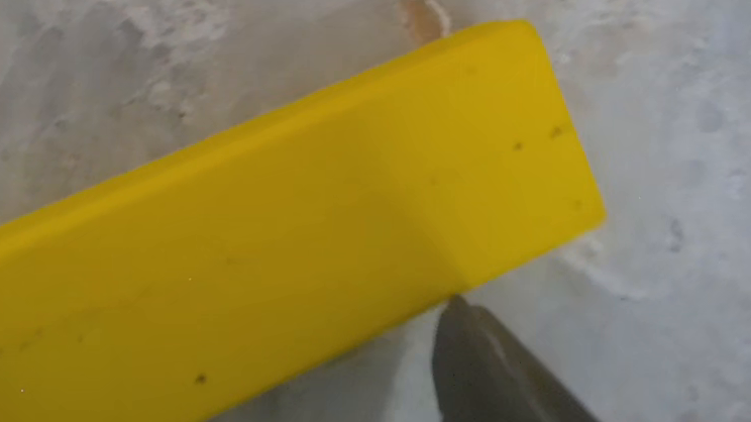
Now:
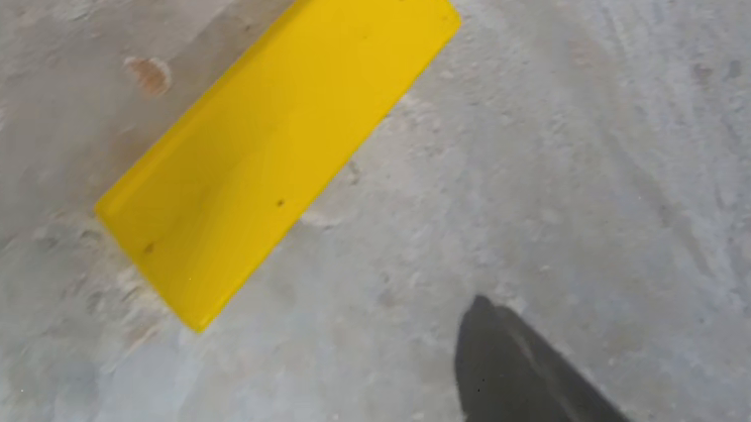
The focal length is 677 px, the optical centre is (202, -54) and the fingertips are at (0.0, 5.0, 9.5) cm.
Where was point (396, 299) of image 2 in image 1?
out of view
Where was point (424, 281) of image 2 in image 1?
[747, 417]
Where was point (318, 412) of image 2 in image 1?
out of view
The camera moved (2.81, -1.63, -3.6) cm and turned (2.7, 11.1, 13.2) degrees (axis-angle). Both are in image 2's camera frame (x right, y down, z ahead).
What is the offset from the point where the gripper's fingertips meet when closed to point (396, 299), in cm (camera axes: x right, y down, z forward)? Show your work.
In image 1: out of view, so can't triangulate
Depth ≈ 15.3 cm
Right of the camera ≈ 4.4 cm
Down from the camera ≈ 7.5 cm
From the fingertips = (right, down, depth) - fingertips = (4.4, 7.5, 15.3) - (0.0, 5.0, 9.5) = (4.4, 2.5, 5.8) cm
Between the fingers? no
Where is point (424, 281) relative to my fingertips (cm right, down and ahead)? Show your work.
In image 1: (747, 417)
Lens distortion: small
Without the rotation = (747, 417) rotated by (-2.7, -11.1, -13.2) degrees = (651, 288)
Disparity in x = 651 - 424 = 227 px
Pixels from centre = 651 - 202 = 449 px
Depth = (focal length × move right - pixels from centre × move ahead) / disparity = (677 × 2.81 - 449 × (-3.6)) / 227 = (1902.37 - (-1616.4)) / 227 = 3518.77 / 227 = 15.5 cm
Right of the camera ≈ 5.1 cm
Down from the camera ≈ 7.2 cm
From the fingertips = (right, down, depth) - fingertips = (5.1, 7.2, 15.5) - (0.0, 5.0, 9.5) = (5.1, 2.2, 6.0) cm
Between the fingers? no
